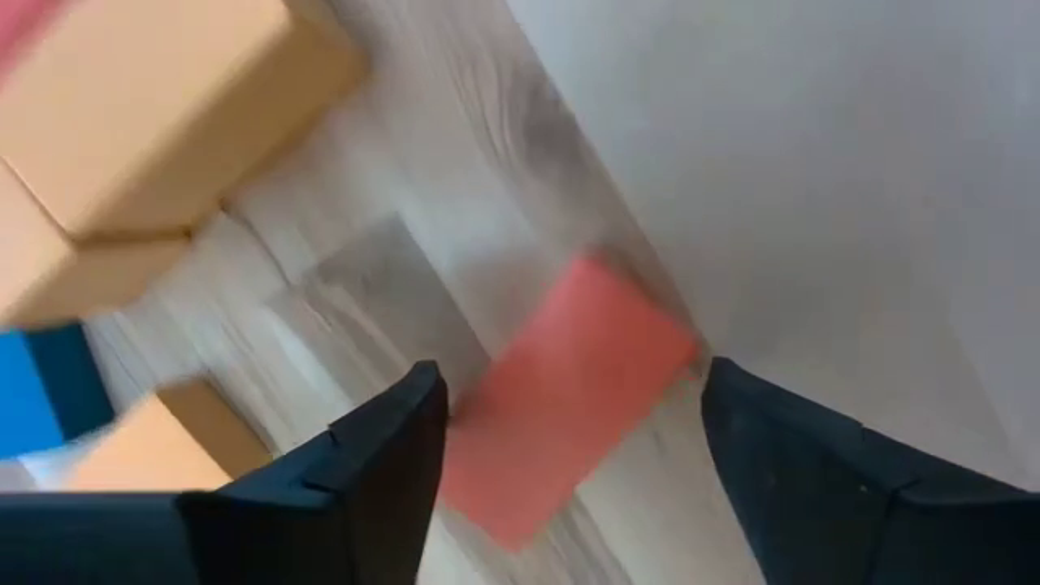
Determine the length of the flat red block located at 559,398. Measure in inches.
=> 2.4
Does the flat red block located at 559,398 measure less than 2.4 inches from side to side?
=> yep
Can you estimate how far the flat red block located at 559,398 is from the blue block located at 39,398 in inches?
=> 4.8
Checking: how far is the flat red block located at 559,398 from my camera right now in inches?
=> 4.2
